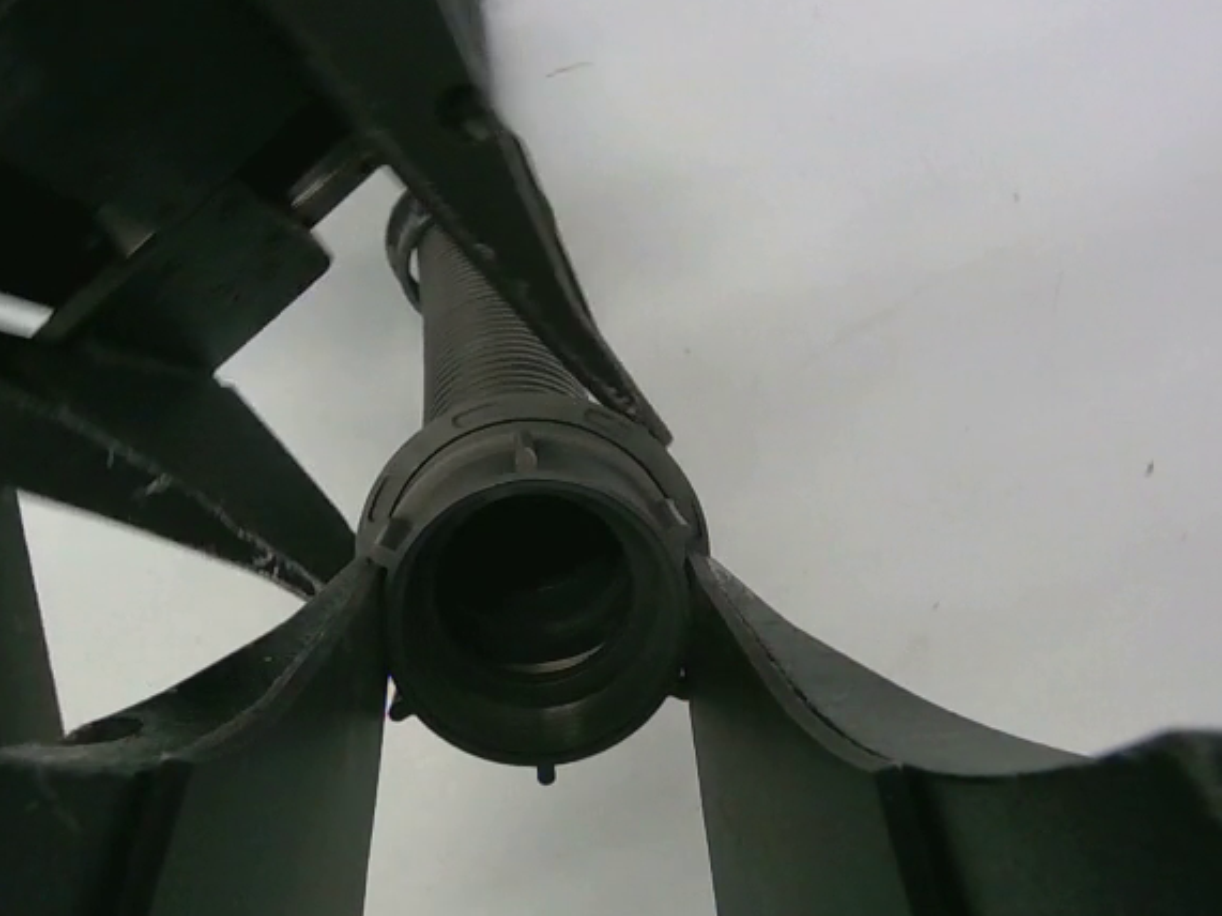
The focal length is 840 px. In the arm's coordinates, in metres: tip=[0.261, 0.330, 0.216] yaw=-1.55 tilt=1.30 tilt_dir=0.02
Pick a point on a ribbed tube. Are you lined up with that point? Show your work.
Ribbed tube: at (482, 354)
Going straight down, the gripper lands at: (539, 593)
Offset right in the image ≈ -0.014 m
Offset up in the image ≈ 0.065 m
Image right, in the arm's axes = (cos(yaw), sin(yaw)) = (cos(-1.55), sin(-1.55)) = (0.021, -1.000)
Image up, in the arm's axes = (-sin(yaw), cos(yaw)) = (1.000, 0.021)
Move = offset right × image right + offset up × image up = -0.014 × (0.021, -1.000) + 0.065 × (1.000, 0.021) = (0.065, 0.015) m
Target = tip + move = (0.261, 0.330) + (0.065, 0.015) = (0.326, 0.345) m
Distance to move = √(0.065² + 0.015²) = 0.067 m
Lined up (within 0.02 m)? 0.067 ≥ 0.02, so no
